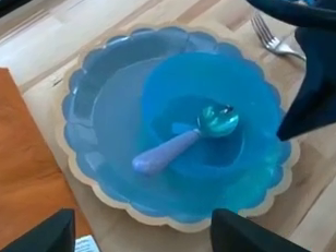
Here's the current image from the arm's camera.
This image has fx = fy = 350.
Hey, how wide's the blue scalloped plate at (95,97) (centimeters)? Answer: about 22.6 cm
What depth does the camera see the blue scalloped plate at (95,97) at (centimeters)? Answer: about 34.8 cm
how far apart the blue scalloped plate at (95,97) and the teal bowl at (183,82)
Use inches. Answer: about 3.5 in
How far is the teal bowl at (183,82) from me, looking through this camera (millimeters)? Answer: about 354 mm
